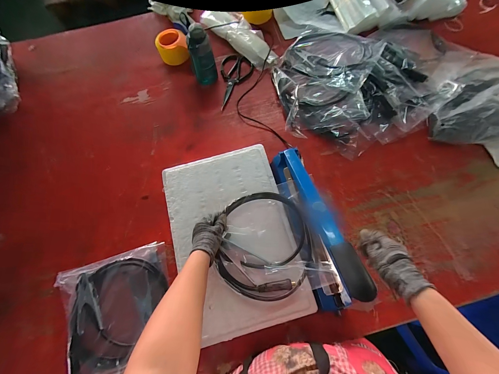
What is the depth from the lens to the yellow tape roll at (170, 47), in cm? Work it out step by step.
Edges: (172, 28), (172, 66)
Physical size across the view: about 12.9 cm
Apparent size = 66 - 28 = 38 px
Focal length: about 230 px
Distance from the camera = focal length * physical size / apparent size = 230 * 12.9 / 38 = 78.1 cm
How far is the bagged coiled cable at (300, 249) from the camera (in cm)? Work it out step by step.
Edges: (215, 267), (334, 267)
Physical size across the view: about 27.1 cm
Apparent size = 334 - 215 = 119 px
Distance from the camera = focal length * physical size / apparent size = 230 * 27.1 / 119 = 52.4 cm
